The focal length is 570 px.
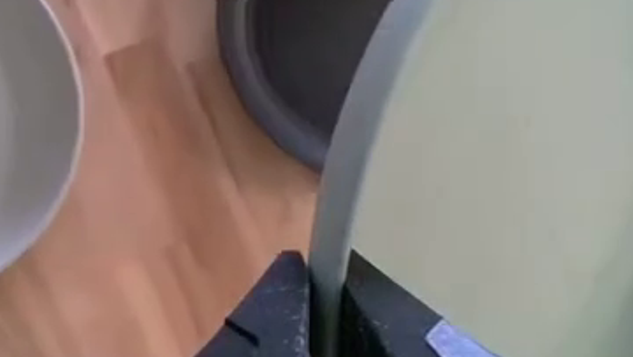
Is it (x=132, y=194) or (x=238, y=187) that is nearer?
(x=132, y=194)

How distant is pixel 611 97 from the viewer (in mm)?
174

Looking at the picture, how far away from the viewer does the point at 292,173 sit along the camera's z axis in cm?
37.1

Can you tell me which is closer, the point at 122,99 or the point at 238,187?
the point at 122,99

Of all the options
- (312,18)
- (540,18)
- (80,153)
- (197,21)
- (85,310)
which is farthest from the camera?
(312,18)

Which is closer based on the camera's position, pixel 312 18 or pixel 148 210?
pixel 148 210

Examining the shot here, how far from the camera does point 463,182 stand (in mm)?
146

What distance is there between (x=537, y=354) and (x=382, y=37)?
0.415 ft

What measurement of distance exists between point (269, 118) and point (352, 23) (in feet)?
0.308

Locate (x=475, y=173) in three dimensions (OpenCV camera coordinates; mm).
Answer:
(40, -1, 148)

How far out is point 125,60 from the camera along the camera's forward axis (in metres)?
0.327

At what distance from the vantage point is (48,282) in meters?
0.307

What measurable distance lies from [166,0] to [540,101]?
0.251 meters

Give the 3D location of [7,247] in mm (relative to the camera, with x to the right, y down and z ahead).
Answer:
(-159, 35, 279)

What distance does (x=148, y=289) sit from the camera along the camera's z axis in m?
0.331

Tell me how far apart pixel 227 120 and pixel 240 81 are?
1.18 inches

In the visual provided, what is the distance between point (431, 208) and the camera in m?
0.140

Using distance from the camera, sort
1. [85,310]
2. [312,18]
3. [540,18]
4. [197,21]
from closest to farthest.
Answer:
[540,18] → [85,310] → [197,21] → [312,18]

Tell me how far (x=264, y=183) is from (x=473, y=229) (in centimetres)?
22.3

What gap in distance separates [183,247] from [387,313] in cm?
27.7

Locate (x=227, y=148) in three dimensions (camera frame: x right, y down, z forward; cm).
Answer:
(-5.6, -1.9, 35.3)

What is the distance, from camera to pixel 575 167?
0.173 meters

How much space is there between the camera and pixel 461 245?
0.151m
